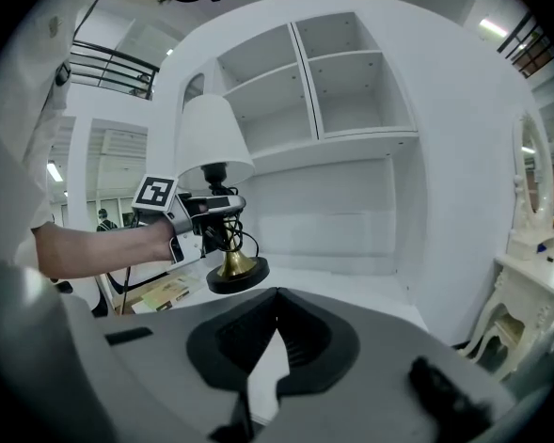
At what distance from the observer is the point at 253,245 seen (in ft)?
2.524

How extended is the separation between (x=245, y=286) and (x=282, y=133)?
0.689 metres

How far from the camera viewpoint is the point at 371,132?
0.995 feet

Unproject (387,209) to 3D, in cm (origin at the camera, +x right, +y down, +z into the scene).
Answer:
(46.9, -5.0, 51.2)

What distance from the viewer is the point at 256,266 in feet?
0.843

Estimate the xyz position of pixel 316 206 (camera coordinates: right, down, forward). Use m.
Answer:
(0.181, -0.069, 0.637)

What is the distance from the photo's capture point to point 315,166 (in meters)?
0.608

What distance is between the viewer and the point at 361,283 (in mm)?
510

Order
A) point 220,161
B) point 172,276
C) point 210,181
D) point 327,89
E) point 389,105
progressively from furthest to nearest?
1. point 172,276
2. point 327,89
3. point 389,105
4. point 210,181
5. point 220,161

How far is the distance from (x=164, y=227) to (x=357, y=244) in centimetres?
67.7

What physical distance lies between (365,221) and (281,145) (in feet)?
1.734

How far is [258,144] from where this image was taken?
0.697m

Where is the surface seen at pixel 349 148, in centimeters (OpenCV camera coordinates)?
(23.2, -23.4, 39.6)

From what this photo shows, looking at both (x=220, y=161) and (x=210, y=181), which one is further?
(x=210, y=181)

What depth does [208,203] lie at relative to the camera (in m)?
0.222

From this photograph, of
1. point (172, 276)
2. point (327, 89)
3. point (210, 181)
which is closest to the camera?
point (210, 181)

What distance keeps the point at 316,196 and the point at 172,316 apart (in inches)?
25.29

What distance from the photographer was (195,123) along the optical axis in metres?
0.212

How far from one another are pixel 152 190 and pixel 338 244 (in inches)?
26.33

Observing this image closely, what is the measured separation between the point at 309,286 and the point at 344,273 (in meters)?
0.192

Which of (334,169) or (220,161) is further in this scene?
(334,169)

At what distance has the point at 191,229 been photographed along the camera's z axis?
0.202 metres

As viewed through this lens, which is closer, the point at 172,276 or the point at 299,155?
the point at 299,155
